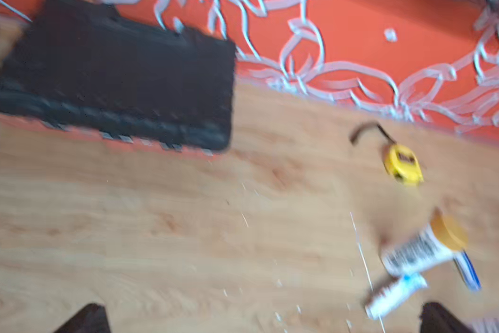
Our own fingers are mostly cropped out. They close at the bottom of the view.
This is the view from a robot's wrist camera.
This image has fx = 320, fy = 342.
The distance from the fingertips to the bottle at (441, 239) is 0.33 m.
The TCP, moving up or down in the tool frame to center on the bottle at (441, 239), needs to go 0.16 m down.
